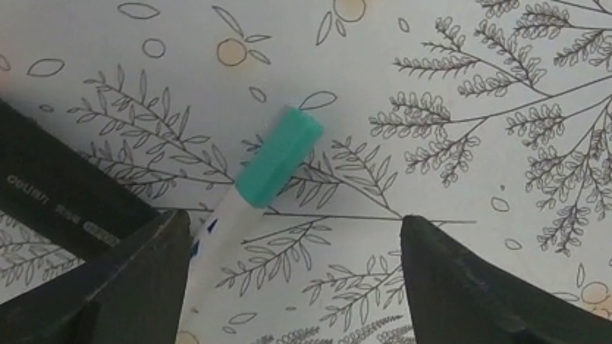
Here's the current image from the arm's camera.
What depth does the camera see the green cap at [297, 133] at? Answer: Roughly 168 mm from the viewpoint.
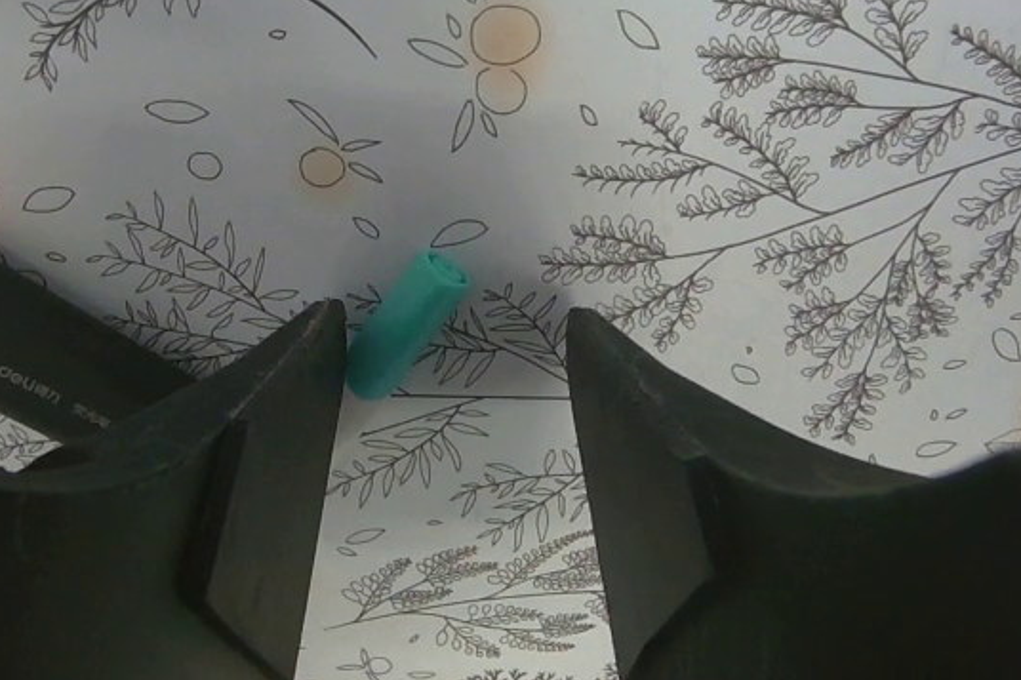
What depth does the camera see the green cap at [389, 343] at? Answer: Roughly 146 mm from the viewpoint.
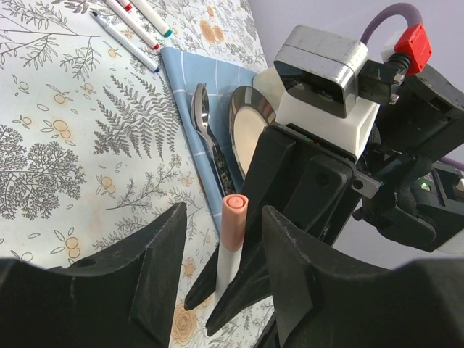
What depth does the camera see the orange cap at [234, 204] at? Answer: Roughly 131 mm from the viewpoint.
